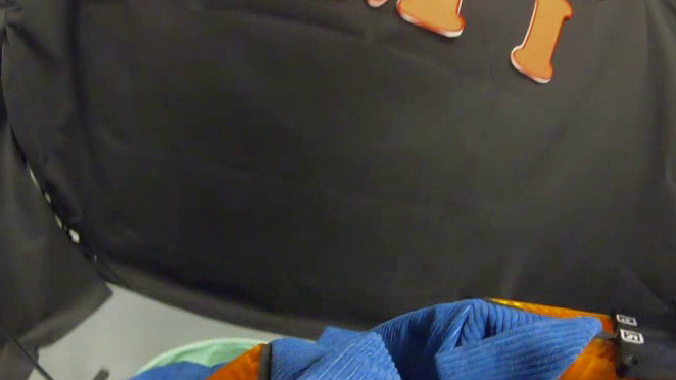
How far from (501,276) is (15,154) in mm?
1268

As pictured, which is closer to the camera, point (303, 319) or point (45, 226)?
point (45, 226)

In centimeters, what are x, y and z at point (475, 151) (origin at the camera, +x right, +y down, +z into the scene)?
(29.8, -9.4, 65.7)

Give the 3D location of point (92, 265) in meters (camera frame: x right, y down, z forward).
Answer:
(-0.675, 0.237, 0.698)

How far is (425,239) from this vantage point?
0.74m

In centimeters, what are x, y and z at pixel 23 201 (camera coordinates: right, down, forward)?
(-68.3, 2.1, 47.0)

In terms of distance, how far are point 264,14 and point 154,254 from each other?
0.67 metres

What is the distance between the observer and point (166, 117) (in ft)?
1.86

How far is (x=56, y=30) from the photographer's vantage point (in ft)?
1.42

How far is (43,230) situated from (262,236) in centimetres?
54.4

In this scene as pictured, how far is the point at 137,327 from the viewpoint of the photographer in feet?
2.13

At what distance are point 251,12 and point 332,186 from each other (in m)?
0.42

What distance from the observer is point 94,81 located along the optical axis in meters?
0.51

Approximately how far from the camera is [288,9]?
50.4cm

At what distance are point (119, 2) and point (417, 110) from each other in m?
0.65

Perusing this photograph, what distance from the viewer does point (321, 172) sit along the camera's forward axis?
647 millimetres

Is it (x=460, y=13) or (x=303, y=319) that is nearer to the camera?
(x=460, y=13)

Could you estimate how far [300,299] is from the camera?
79.1 cm

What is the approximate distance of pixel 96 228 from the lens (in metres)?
0.66

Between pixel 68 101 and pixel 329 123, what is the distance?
58.6cm

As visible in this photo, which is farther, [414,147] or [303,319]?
[303,319]
